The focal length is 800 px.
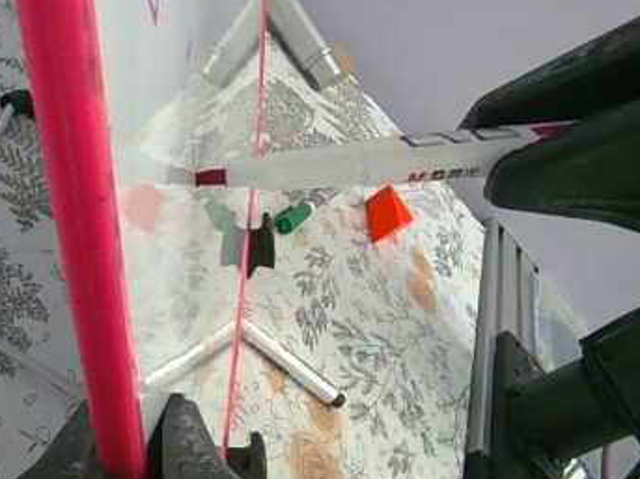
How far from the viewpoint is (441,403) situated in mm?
568

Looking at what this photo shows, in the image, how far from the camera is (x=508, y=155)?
177 mm

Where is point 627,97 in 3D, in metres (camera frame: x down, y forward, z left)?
(-0.028, 0.181, -0.060)

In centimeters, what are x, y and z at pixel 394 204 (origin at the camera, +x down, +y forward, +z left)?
(-2.6, 65.0, -5.3)

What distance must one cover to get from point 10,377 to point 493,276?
22.74 inches

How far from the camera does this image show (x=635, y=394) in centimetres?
56.3

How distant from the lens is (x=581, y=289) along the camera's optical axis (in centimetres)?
93.8

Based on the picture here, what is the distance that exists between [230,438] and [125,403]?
291mm

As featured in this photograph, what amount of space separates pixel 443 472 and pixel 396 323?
0.12 meters

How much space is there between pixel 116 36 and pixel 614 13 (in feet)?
2.65

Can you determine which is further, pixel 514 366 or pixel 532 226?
pixel 532 226

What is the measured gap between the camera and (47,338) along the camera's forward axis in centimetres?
31.8

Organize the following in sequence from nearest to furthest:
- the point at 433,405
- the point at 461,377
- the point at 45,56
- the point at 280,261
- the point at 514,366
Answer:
1. the point at 45,56
2. the point at 280,261
3. the point at 433,405
4. the point at 461,377
5. the point at 514,366

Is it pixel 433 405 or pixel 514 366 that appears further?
pixel 514 366

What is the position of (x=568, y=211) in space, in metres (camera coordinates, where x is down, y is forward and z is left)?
(-0.005, 0.188, -0.051)

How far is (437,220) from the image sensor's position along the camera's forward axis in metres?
0.77

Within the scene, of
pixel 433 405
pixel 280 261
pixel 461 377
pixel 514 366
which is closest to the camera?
pixel 280 261

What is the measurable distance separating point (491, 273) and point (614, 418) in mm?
235

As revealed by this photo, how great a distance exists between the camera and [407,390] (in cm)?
54.2

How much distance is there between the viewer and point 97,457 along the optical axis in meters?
0.10

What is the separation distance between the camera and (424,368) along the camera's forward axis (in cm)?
58.1

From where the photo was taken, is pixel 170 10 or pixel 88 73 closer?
pixel 88 73

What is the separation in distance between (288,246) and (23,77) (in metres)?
0.20
